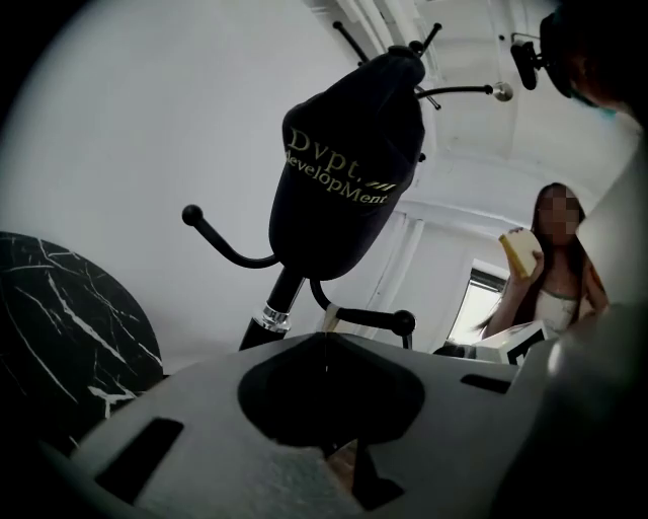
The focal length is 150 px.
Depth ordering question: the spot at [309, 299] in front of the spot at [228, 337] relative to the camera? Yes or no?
no

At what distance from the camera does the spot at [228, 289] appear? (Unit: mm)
702 mm

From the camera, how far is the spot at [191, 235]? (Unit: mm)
514 mm

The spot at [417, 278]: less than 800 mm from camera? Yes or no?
no

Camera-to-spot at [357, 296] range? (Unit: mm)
1498 mm

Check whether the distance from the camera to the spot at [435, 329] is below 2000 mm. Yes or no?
yes

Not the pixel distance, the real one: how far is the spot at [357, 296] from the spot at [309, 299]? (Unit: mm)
514 mm

